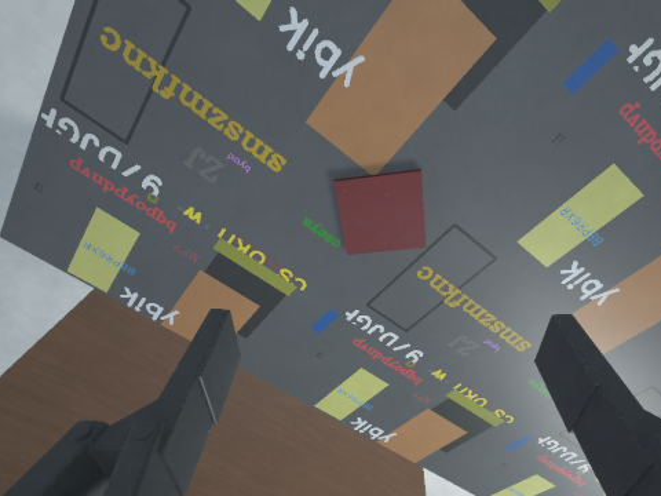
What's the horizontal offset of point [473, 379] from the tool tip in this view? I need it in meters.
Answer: 0.074 meters to the right
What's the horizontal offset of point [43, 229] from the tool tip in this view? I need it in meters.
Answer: 0.205 meters to the left
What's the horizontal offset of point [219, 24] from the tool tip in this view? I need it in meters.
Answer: 0.075 meters to the left
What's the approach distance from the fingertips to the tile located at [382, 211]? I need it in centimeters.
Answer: approximately 8.8 centimeters
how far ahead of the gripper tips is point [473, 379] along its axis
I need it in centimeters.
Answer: approximately 8.5 centimeters
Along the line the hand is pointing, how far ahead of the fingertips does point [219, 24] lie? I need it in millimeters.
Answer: approximately 97 millimeters
